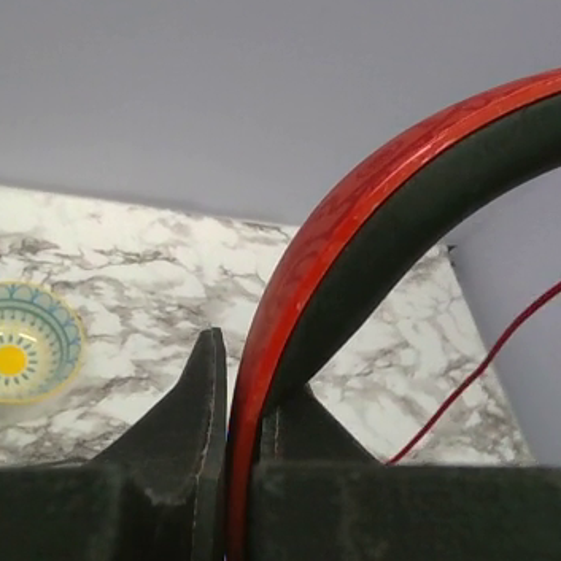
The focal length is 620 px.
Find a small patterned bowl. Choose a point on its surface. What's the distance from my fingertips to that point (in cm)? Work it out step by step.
Where the fingertips would meet: pixel (262, 354), depth ~ 14.9 cm
Small patterned bowl: pixel (15, 339), depth ~ 60.7 cm
Forward = object depth - fingertip depth = 60.7 - 14.9 = 45.8 cm
Right of the fingertips ~ -26.2 cm
Down from the fingertips ~ 4.3 cm
Straight-line distance = sqrt(forward**2 + right**2 + down**2) = sqrt(45.8**2 + (-26.2)**2 + 4.3**2) = 52.9 cm
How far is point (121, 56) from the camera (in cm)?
59.7
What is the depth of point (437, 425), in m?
0.87
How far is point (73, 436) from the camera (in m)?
0.60
